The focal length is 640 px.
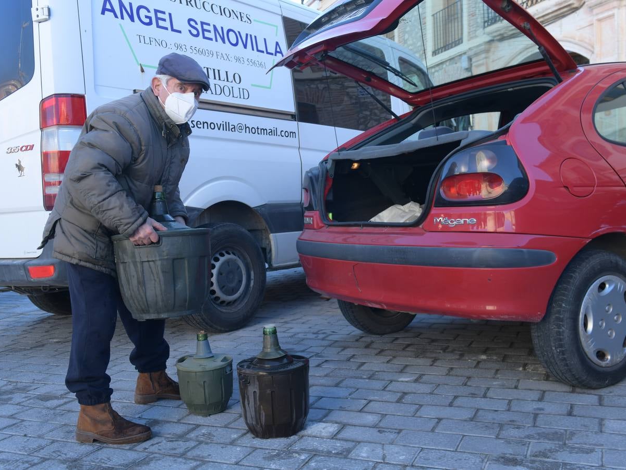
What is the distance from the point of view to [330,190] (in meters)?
4.13

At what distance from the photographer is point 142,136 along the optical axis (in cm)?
288

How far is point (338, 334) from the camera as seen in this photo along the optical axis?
186 inches

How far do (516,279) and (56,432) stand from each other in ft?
7.37

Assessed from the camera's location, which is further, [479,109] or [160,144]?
[479,109]

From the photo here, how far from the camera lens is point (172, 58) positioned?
2.98 m

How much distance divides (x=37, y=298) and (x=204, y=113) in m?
2.44

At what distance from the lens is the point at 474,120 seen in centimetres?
467

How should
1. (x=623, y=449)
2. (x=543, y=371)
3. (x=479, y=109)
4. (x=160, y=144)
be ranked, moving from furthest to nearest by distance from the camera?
1. (x=479, y=109)
2. (x=543, y=371)
3. (x=160, y=144)
4. (x=623, y=449)

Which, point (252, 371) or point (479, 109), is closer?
point (252, 371)

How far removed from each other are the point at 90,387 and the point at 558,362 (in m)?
2.18

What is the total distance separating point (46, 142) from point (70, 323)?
2.28 meters

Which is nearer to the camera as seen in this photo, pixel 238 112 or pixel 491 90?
pixel 491 90

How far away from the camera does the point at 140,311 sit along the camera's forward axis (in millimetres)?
2794

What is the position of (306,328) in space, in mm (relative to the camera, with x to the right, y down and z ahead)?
(-52, 733, 5039)

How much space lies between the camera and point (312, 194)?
423 cm

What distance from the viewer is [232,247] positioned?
4919mm

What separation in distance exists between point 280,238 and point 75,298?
265cm

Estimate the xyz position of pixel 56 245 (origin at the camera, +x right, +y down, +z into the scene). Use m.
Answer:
(-1.14, 0.05, 2.84)

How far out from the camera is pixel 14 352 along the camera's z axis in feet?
15.3

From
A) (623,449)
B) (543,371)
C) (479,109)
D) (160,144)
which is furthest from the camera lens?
(479,109)

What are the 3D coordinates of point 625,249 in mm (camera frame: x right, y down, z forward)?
(1700, 81, 3504)

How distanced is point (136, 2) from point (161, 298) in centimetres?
254
